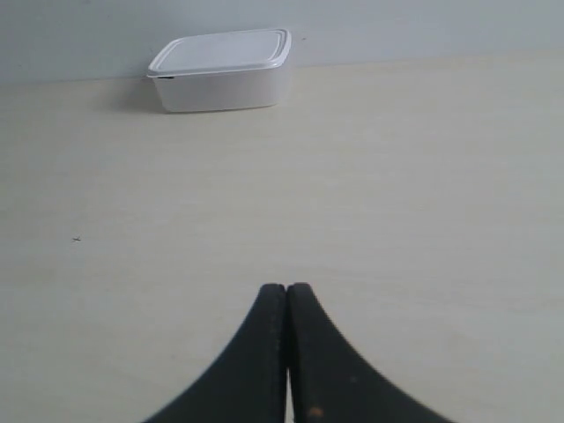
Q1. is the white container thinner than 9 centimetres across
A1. no

